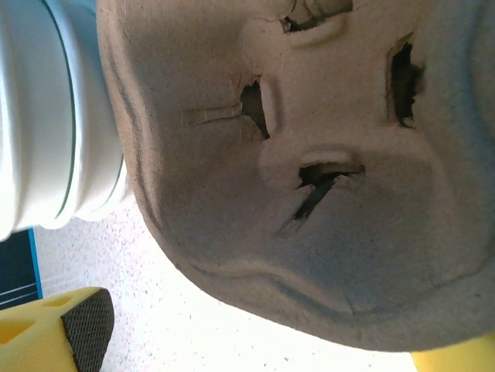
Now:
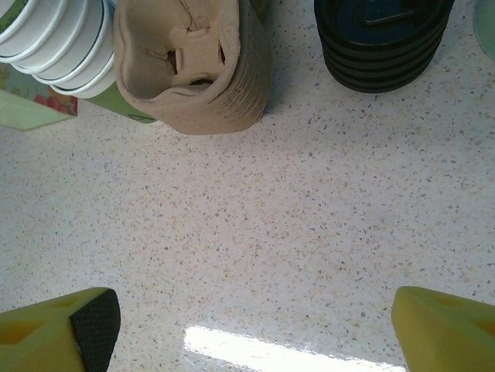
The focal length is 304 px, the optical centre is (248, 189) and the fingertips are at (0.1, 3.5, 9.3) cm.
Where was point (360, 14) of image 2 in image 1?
out of view
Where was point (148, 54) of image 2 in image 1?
[194, 123]
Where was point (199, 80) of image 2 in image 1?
[330, 166]
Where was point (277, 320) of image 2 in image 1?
out of view
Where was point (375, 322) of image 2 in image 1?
out of view
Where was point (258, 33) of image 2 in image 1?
out of view
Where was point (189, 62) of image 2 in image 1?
[296, 113]
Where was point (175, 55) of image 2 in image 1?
[259, 94]
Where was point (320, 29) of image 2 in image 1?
out of view
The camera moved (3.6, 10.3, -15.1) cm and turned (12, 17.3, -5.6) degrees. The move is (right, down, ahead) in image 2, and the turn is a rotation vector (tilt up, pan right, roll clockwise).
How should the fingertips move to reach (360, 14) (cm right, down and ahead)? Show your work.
Match in image 1: out of view, so can't triangulate
Depth by eye: about 22.5 cm
Right of the camera: about 8.4 cm
Down from the camera: about -13.1 cm
From the fingertips = (right, down, depth) - fingertips = (8.4, -13.1, 22.5) - (0.1, 3.5, 9.3) = (8.3, -16.6, 13.2) cm
Would the fingertips close on that exact spot? no
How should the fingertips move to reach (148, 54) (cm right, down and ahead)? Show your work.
Match in image 1: (194, 123)
Lens distortion: small
With the camera's turn undone = (194, 123) rotated by (-12, -17.3, 5.6) degrees = (98, 175)
Disparity in y = 175 - 54 = 121 px
Pixels from centre = 175 - 189 = -14 px
Depth = (focal length * move down - pixels from centre * move ahead) / disparity = (304 * 10.3 - (-14) * (-15.1)) / 121 = (3131.2 - 211.4) / 121 = 2919.8 / 121 = 24.1 cm
Right of the camera: about -8.1 cm
Down from the camera: about -10.8 cm
From the fingertips = (right, down, depth) - fingertips = (-8.1, -10.8, 24.1) - (0.1, 3.5, 9.3) = (-8.2, -14.3, 14.8) cm
Would the fingertips close on that exact spot? no
